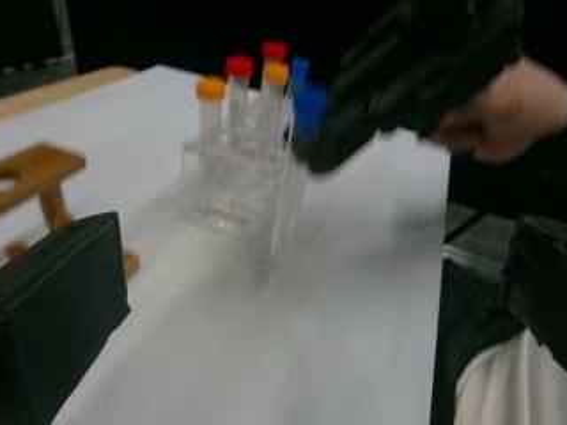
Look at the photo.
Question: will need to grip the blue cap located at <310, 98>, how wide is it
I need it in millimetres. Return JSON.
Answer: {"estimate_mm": 14}

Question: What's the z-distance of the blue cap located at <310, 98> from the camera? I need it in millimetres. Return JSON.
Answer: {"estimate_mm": 186}

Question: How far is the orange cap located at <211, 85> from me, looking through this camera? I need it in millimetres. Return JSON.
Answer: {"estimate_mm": 273}

